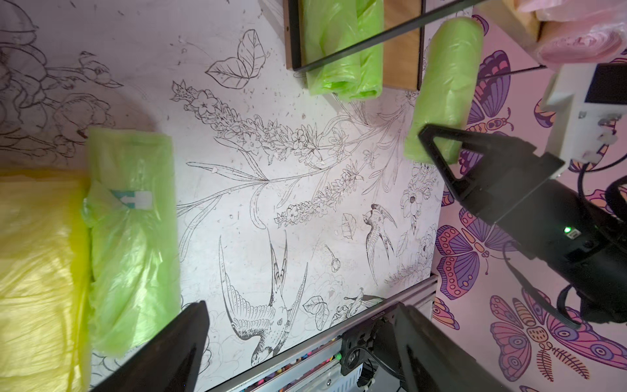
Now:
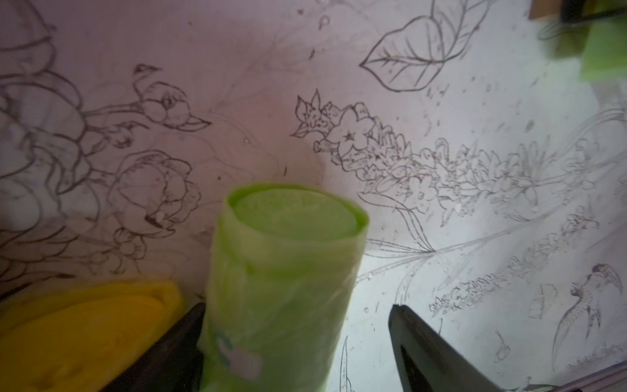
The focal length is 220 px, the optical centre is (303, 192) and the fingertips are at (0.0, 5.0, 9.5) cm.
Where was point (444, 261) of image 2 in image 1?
[276, 188]
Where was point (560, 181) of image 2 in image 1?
[331, 148]
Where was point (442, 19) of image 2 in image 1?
[243, 60]
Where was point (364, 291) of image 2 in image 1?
[227, 202]
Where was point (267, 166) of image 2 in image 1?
[157, 113]
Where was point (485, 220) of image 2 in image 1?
[294, 165]
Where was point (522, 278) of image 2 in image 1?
[330, 207]
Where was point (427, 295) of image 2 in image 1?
[271, 210]
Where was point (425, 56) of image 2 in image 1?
[238, 74]
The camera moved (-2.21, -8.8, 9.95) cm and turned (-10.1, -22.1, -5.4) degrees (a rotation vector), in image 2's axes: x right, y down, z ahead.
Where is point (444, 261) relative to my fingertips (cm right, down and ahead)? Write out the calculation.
Same point in image 1: (276, 188)
Lens distortion: small
Without the rotation = (276, 188) rotated by (10.1, 22.1, 5.4) degrees = (365, 149)
Shift in y = 149 - 261 = -112 px
Pixels from centre = 149 - 192 = -43 px
Depth = (focal length · move down - pixels from centre · move ahead) / shift = (220 · (-8.8) - (-43) · 9.95) / (-112) = (-1936 - (-427.85)) / (-112) = -1508.15 / (-112) = 13.5 cm
Right of the camera ≈ 8.7 cm
Down from the camera ≈ 4.0 cm
Offset = (right, down, depth) - fingertips = (8.7, 4.0, 13.5) - (0.0, 5.0, 9.5) = (8.7, -1.0, 4.0) cm
Is that point where the fingertips would close? no
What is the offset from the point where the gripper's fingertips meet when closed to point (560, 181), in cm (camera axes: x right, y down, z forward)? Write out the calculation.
Same point in image 1: (331, 148)
Lens distortion: small
Without the rotation = (331, 148) rotated by (10.1, 22.1, 5.4) degrees = (439, 103)
Shift in x = 439 - 560 = -121 px
Pixels from centre = 439 - 303 = 136 px
Depth = (focal length · move right - pixels from centre · move ahead) / shift = (220 · (-2.21) - 136 · 9.95) / (-121) = (-486.2 - 1353.2) / (-121) = -1839.4 / (-121) = 15.2 cm
Right of the camera = (x - centre x) · depth / focal length = (560 - 303) · 15.2 / 220 = 17.8 cm
Down from the camera = (y - centre y) · depth / focal length = (181 - 192) · 15.2 / 220 = -0.8 cm
Offset = (right, down, depth) - fingertips = (17.8, -0.8, 15.2) - (0.0, 5.0, 9.5) = (17.8, -5.8, 5.7) cm
Is that point where the fingertips would close? no
